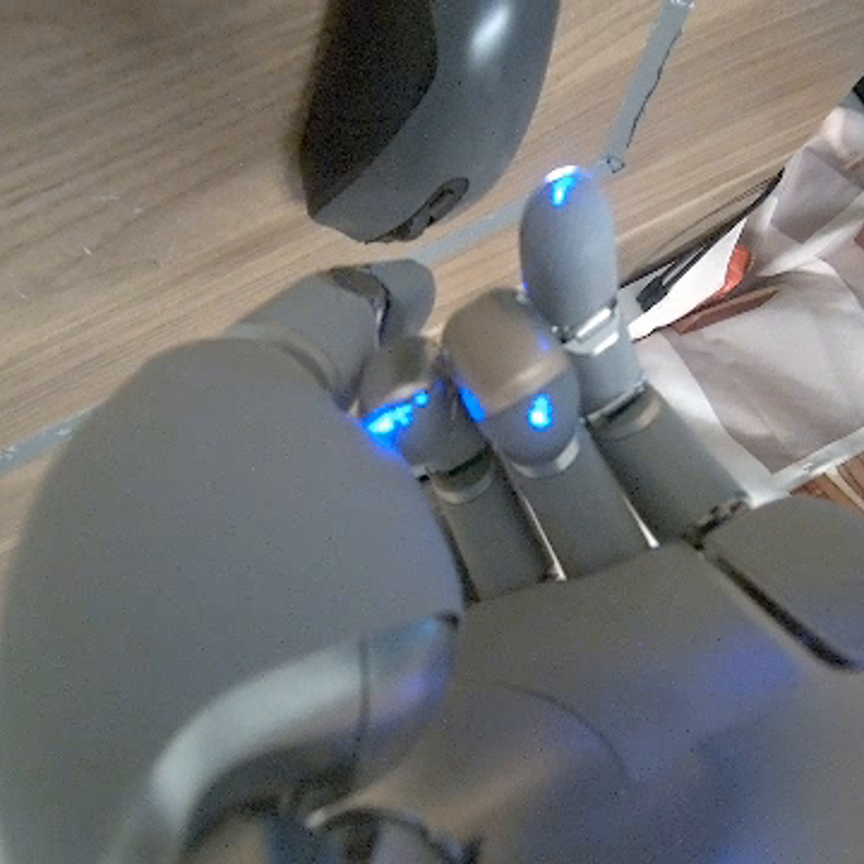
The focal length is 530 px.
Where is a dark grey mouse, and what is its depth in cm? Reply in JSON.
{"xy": [430, 63], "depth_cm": 13.8}
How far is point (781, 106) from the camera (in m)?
0.332
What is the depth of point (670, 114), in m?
0.277
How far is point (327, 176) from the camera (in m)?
0.169
